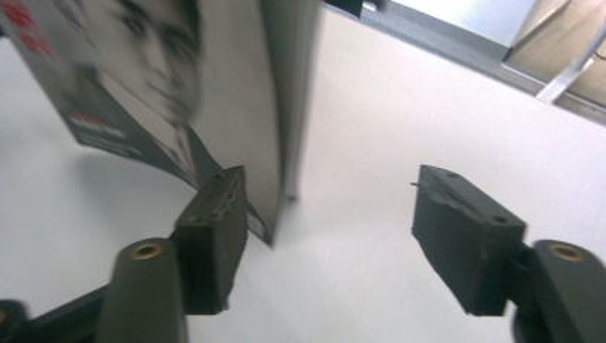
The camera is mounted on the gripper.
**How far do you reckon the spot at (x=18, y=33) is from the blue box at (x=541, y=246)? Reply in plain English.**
This photo doesn't show any blue box.

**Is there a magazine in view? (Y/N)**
Y.

